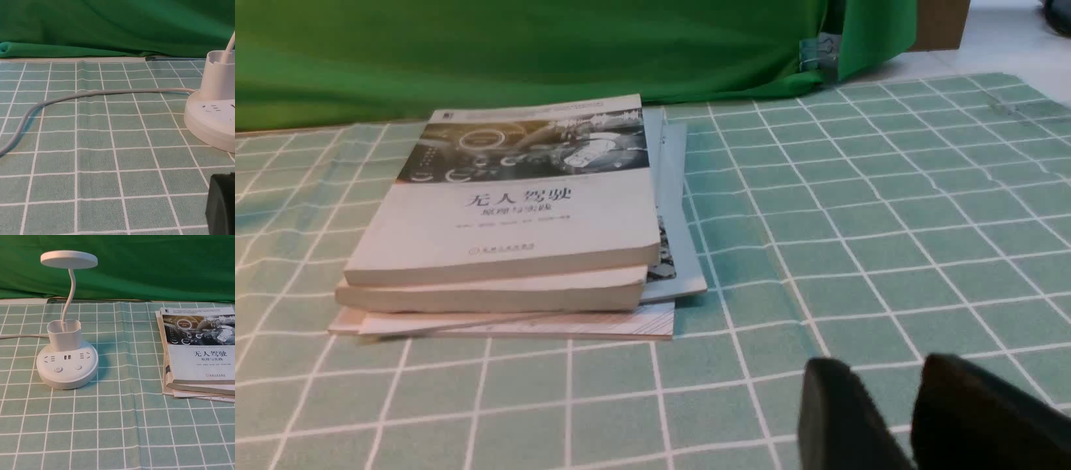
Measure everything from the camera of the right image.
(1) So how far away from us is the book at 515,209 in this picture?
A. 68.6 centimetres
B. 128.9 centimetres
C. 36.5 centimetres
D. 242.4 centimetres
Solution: C. 36.5 centimetres
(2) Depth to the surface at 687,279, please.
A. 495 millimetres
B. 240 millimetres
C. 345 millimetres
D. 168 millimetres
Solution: C. 345 millimetres
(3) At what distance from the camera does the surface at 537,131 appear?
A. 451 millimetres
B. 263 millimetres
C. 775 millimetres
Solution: A. 451 millimetres
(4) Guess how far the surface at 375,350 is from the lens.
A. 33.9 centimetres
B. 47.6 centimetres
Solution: A. 33.9 centimetres
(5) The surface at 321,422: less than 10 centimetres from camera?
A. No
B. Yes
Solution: A. No
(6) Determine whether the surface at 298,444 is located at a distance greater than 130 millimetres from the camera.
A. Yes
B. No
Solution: A. Yes
